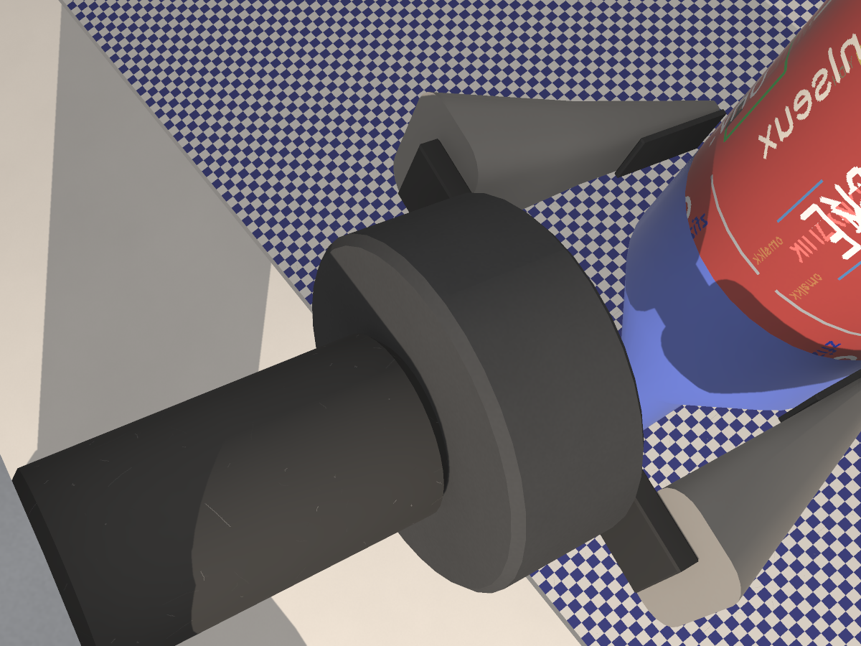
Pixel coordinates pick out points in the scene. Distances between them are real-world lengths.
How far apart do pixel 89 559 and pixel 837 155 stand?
0.17 meters

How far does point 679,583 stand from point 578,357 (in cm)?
6.5

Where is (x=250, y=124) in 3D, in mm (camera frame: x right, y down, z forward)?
(-256, -282, 1464)

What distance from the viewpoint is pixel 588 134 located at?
25.8cm

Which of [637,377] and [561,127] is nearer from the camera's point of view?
[561,127]

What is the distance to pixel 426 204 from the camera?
0.821 ft

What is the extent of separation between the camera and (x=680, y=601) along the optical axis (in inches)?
8.95

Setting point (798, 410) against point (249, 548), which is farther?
point (798, 410)

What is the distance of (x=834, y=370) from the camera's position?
270 mm

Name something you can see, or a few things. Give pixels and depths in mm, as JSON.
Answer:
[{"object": "bottle", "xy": [758, 242], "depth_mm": 246}]

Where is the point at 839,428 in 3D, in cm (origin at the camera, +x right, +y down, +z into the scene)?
(9.6, 2.5, 24.1)

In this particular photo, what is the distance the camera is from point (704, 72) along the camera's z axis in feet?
4.59

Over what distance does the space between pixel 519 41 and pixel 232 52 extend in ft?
1.37

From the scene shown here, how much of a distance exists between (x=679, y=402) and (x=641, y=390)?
0.056ft

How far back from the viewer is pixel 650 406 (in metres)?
0.35

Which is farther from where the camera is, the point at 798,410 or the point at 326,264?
the point at 798,410

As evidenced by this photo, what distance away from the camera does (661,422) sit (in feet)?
4.13

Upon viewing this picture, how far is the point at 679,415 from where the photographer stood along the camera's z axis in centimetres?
125.8
